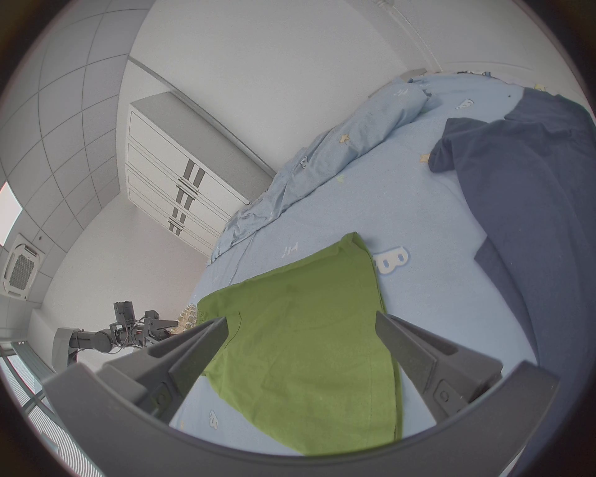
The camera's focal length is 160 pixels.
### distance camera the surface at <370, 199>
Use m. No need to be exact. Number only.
0.27

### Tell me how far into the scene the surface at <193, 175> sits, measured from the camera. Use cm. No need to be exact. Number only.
123

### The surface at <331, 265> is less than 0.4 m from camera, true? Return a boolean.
true

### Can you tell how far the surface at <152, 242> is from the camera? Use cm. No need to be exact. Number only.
208

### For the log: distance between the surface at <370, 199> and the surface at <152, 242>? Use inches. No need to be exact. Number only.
121

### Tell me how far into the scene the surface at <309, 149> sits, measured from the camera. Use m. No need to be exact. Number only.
0.58

